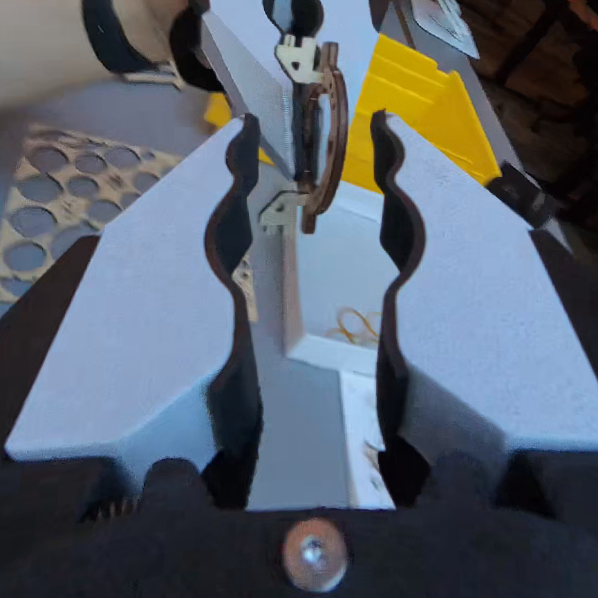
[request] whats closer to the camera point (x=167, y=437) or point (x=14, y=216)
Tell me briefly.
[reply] Between point (x=167, y=437) and point (x=14, y=216), the one that comes first in depth is point (x=167, y=437).
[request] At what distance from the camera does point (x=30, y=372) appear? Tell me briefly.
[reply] Seen from the camera, point (x=30, y=372) lies at a depth of 3.0 inches.
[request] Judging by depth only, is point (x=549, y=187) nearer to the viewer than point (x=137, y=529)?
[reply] no
